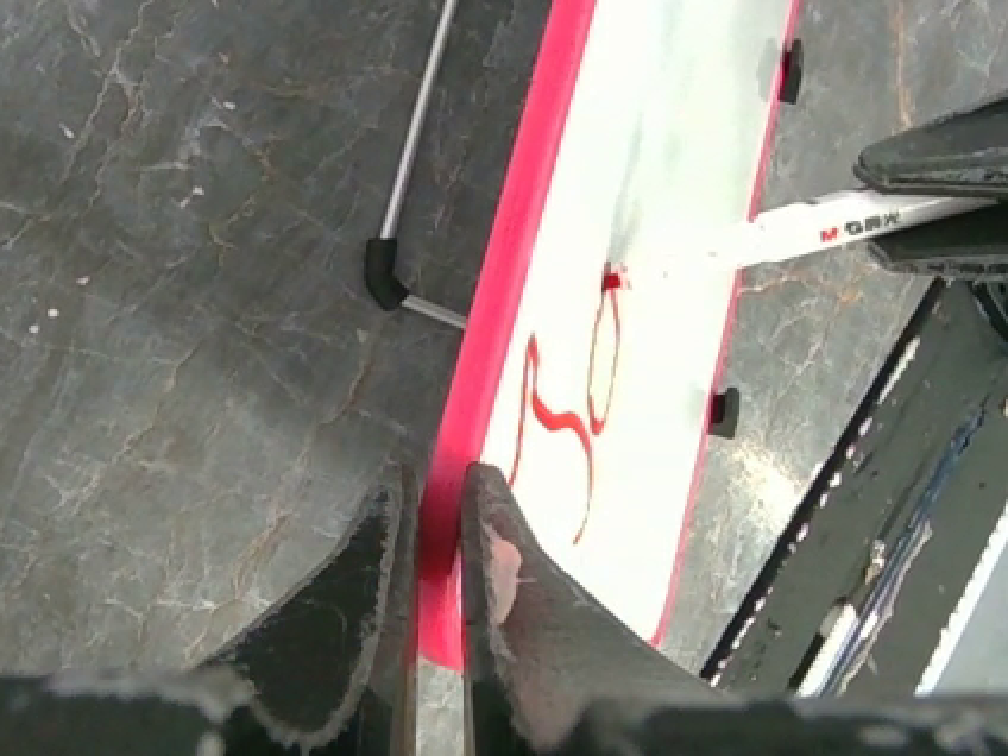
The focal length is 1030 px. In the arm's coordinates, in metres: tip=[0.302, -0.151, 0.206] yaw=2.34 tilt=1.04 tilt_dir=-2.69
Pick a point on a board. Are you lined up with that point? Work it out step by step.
Board: pixel (602, 212)
Going straight down, the gripper lands at: (143, 463)
Gap right in the image ≈ 0.047 m
Gap up in the image ≈ 0.050 m
Image right, in the arm's axes = (cos(yaw), sin(yaw)) = (cos(2.34), sin(2.34)) = (-0.696, 0.718)
Image up, in the arm's axes = (-sin(yaw), cos(yaw)) = (-0.718, -0.696)
Move = gap right × image right + gap up × image up = 0.047 × (-0.696, 0.718) + 0.050 × (-0.718, -0.696) = (-0.069, -0.001) m
Goal = tip + move = (0.302, -0.151) + (-0.069, -0.001) = (0.233, -0.152) m
Length of the move = √((-0.069)² + (-0.001)²) = 0.069 m
Lined up (within 0.02 m)? 0.069 ≥ 0.02, so no
